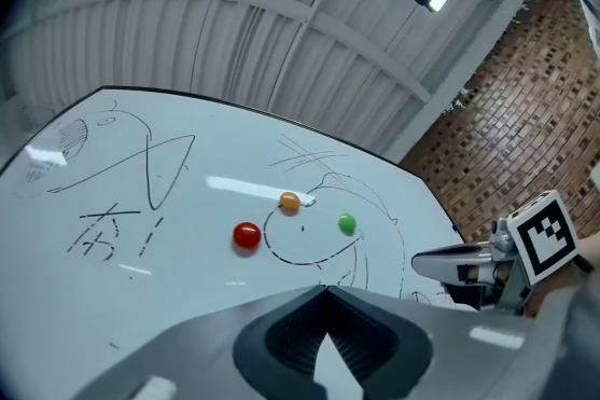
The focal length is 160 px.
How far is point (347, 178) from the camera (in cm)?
34.3
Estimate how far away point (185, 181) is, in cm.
16.6
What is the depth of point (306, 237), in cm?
20.0
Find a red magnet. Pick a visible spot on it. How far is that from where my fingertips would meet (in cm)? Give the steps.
Where the fingertips would meet: pixel (332, 281), depth ≈ 11.0 cm
Red magnet: pixel (246, 237), depth ≈ 15.3 cm
Ahead = object depth - fingertip depth = 15.3 - 11.0 = 4.3 cm
Right of the fingertips ≈ -8.3 cm
Down from the fingertips ≈ -2.2 cm
Straight-line distance = sqrt(ahead^2 + right^2 + down^2) = sqrt(4.3^2 + (-8.3)^2 + (-2.2)^2) = 9.6 cm
